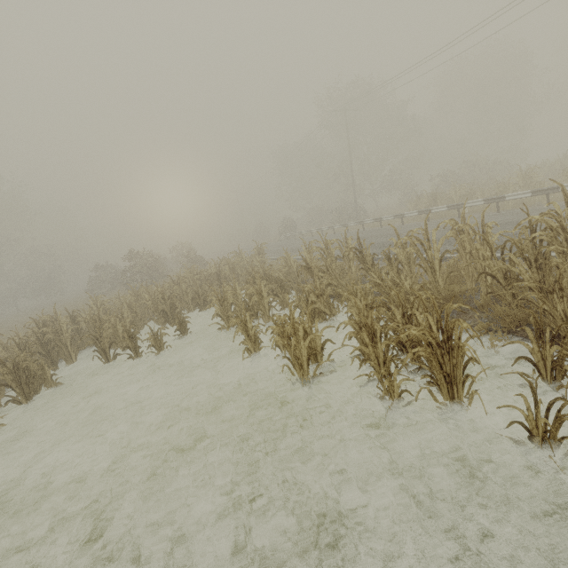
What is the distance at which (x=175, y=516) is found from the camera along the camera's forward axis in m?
3.93

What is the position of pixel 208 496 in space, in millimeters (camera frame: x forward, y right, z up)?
(4105, -1097, -3073)

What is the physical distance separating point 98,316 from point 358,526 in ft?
35.2

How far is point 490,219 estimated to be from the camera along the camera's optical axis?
12.4m

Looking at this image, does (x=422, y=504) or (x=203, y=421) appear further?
(x=203, y=421)

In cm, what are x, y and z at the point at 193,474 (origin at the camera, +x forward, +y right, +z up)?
(457, -145, -307)

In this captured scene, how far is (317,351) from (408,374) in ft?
5.24

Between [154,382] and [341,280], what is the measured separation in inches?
244

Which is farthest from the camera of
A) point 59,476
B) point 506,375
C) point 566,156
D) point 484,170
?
point 484,170

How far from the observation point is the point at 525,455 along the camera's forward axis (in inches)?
125

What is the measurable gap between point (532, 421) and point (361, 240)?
14.8 m

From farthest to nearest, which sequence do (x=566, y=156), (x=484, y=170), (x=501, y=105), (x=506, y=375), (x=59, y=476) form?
1. (x=501, y=105)
2. (x=484, y=170)
3. (x=566, y=156)
4. (x=59, y=476)
5. (x=506, y=375)

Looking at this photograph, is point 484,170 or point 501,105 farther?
point 501,105

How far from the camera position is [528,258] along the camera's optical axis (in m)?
4.64

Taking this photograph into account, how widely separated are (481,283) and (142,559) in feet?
24.0

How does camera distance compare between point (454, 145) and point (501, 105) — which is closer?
point (501, 105)

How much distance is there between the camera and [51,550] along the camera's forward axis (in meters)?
3.95

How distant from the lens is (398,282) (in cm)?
666

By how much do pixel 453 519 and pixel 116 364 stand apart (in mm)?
10338

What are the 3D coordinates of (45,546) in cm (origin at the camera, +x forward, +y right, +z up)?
(404, -339, -373)
